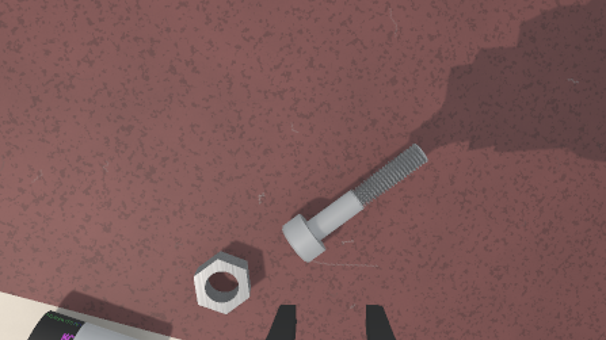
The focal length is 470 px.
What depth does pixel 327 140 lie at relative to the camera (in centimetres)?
24.2

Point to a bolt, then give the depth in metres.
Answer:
(349, 205), 0.230 metres

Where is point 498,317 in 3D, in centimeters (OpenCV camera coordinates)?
(11.5, 8.7, 26.3)

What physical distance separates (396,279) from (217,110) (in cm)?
13.2

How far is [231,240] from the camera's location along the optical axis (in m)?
0.246

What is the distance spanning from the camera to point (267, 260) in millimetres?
249

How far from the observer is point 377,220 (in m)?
0.250

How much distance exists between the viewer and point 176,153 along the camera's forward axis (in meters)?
0.238

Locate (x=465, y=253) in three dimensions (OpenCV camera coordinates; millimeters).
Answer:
(92, 47, 256)

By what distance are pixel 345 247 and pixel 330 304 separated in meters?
0.033

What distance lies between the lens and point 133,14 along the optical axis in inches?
8.99

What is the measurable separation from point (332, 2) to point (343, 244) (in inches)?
4.89

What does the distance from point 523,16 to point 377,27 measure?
7.8 centimetres

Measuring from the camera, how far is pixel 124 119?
9.24 inches

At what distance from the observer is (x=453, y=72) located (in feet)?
0.792

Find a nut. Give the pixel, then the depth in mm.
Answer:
(216,295), 243 mm
